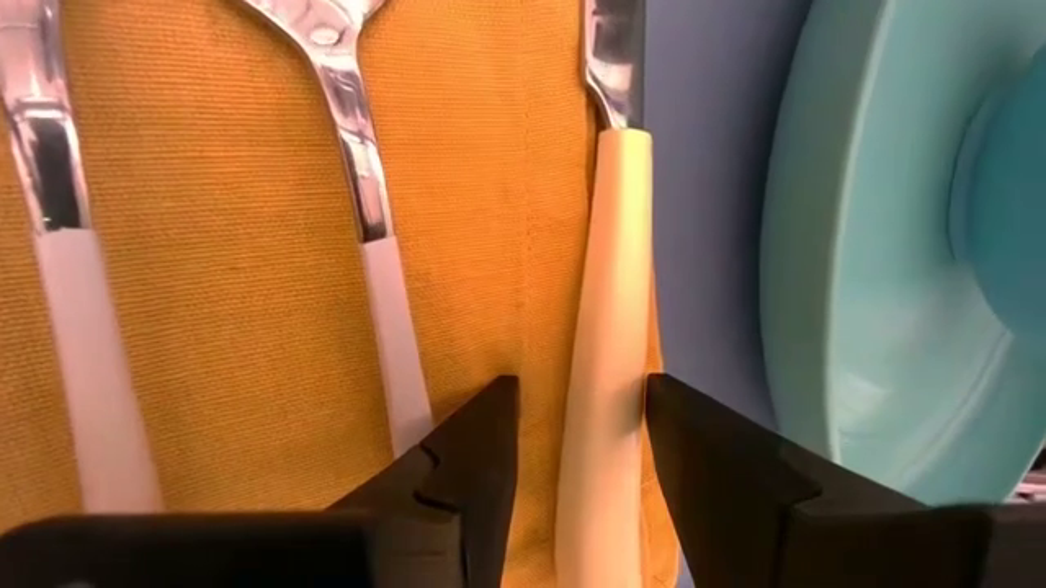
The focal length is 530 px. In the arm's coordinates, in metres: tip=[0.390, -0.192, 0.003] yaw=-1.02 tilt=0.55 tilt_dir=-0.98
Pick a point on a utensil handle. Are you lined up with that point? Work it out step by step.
Utensil handle: at (597, 508)
Where the gripper would land: (576, 391)
Error right in the image ≈ -0.005 m, ignoring height (the point only appears right of the landing spot because of the viewpoint)
Error up in the image ≈ -0.017 m
Image right, in the arm's axes = (cos(yaw), sin(yaw)) = (cos(-1.02), sin(-1.02)) = (0.523, -0.852)
Image up, in the arm's axes = (-sin(yaw), cos(yaw)) = (0.852, 0.523)
Move = error right · image right + error up · image up = -0.005 · (0.523, -0.852) + (-0.017) · (0.852, 0.523) = (-0.017, -0.005) m
New position = tip + move = (0.390, -0.192) + (-0.017, -0.005) = (0.373, -0.197) m
Length of the move = √((-0.017)² + (-0.005)²) = 0.018 m
Lined up (within 0.02 m)? 0.018 < 0.02, so yes
